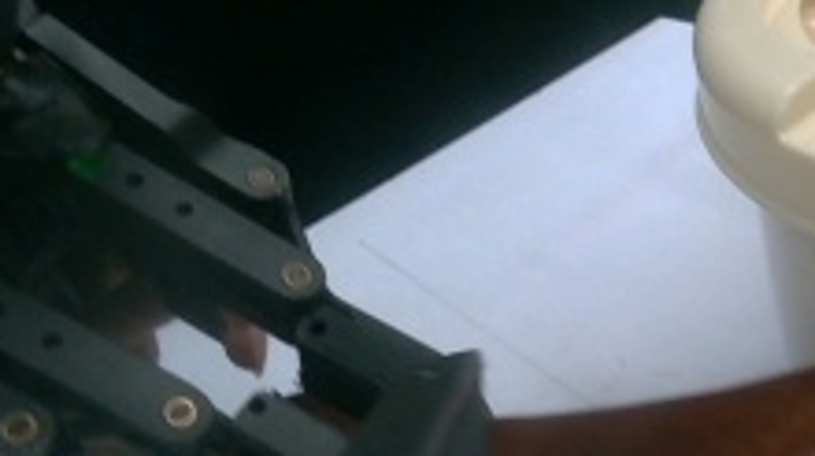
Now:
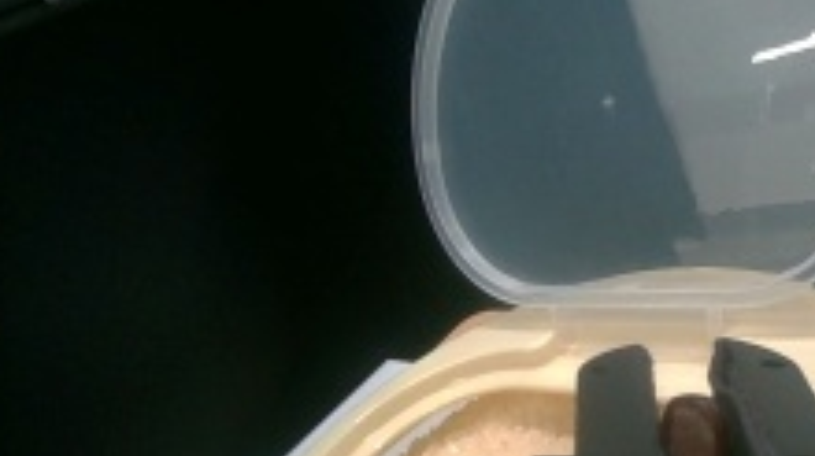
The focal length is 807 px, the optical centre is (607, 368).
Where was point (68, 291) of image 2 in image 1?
out of view
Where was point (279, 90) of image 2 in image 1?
out of view
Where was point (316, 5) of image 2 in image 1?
out of view
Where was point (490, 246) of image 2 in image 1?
out of view
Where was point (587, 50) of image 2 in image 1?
out of view
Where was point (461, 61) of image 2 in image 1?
out of view
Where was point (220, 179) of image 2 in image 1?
out of view
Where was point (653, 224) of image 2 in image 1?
out of view
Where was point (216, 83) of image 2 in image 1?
out of view
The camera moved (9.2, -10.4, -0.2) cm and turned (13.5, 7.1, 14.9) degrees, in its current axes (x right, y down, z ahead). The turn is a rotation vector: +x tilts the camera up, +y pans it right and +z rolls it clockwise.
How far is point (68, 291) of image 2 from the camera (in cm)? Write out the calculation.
In image 1: out of view, so can't triangulate
Depth by eye ≈ 103.1 cm
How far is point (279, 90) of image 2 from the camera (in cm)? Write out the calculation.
In image 1: out of view, so can't triangulate
Depth by eye ≈ 123.7 cm
